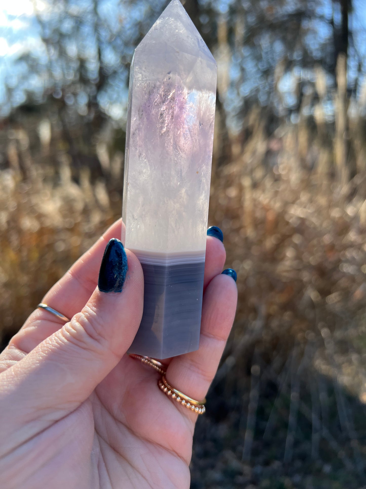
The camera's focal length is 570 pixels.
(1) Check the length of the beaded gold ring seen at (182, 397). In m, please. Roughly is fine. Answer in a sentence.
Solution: Lengthwise, the beaded gold ring seen at (182, 397) comes in at around 0.02 m.
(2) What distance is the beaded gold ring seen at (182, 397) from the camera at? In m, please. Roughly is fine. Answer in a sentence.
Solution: The beaded gold ring seen at (182, 397) appears at a camera distance of 0.19 m.
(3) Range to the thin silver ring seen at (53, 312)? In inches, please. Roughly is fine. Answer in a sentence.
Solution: The thin silver ring seen at (53, 312) is at a depth of 8 in.
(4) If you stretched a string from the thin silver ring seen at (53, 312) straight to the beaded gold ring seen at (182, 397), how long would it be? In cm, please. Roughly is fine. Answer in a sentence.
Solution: The estimated distance from the beaded gold ring seen at (182, 397) to the thin silver ring seen at (53, 312) is 6 cm.
